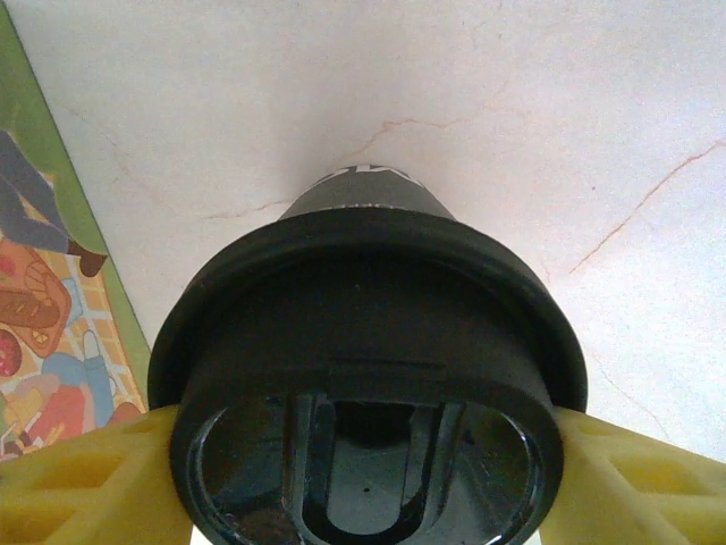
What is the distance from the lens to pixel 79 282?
0.178 metres

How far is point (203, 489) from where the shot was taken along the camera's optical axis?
7.8cm

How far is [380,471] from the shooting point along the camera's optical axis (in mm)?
80

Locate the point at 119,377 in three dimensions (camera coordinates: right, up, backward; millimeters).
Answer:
(-107, -46, -196)

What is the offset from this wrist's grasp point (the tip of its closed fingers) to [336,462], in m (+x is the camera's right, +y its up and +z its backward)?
(-0.006, 0.000, 0.015)

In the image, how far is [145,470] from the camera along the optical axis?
0.226ft

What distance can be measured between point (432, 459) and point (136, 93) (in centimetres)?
16.5

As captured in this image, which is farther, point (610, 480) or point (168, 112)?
point (168, 112)

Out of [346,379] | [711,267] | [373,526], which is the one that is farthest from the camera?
[711,267]

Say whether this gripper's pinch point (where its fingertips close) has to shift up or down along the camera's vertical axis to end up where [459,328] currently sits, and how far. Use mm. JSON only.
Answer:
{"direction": "up", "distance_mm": 25}

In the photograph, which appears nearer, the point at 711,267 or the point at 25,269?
the point at 25,269

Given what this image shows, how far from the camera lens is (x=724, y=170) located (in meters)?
0.176

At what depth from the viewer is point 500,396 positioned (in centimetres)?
6.4

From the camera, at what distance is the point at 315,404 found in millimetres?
73

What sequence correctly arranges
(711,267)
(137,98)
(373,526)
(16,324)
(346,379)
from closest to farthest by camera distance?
(346,379) → (373,526) → (16,324) → (137,98) → (711,267)

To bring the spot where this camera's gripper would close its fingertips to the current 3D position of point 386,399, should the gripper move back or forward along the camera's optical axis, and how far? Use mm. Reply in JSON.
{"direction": "back", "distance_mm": 32}

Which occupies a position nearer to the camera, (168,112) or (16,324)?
(16,324)

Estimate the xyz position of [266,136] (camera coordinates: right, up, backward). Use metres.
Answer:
(-0.037, 0.053, -0.172)

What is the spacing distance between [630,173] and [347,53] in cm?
12.0

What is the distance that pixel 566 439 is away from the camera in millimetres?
77

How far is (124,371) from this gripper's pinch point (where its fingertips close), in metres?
0.151

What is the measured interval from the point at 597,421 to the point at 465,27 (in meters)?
0.135

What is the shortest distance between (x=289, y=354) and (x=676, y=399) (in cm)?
24.0

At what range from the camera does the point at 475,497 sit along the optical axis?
82mm

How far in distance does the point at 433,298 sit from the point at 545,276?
0.144 m

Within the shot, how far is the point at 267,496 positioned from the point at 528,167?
151 mm

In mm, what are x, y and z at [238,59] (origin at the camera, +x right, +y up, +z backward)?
(-44, 77, -161)
